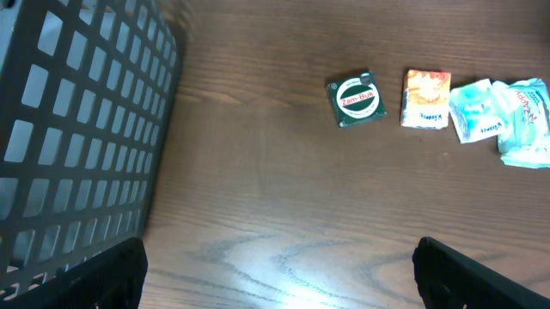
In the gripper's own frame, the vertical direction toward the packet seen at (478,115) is down.
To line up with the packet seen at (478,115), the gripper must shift right.
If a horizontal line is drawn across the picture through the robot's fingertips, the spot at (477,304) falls below it.
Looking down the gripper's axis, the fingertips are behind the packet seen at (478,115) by 27 centimeters.
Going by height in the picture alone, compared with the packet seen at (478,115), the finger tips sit lower.
